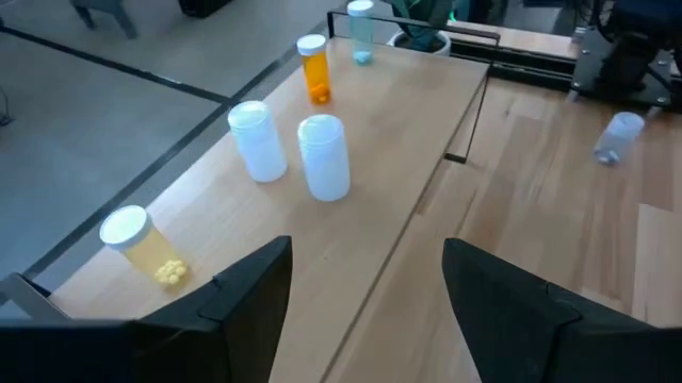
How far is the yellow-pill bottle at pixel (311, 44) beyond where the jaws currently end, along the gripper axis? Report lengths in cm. Approx. 24.6 centimetres.
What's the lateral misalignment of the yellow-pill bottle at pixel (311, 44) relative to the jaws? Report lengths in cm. Left 4.0 centimetres.
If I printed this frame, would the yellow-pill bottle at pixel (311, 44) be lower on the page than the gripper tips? No.
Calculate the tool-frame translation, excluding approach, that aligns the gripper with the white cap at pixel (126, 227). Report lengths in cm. Left 13.4 centimetres, then down 2.9 centimetres.
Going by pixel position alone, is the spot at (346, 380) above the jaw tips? No.
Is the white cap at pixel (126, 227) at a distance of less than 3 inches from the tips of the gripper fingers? No.
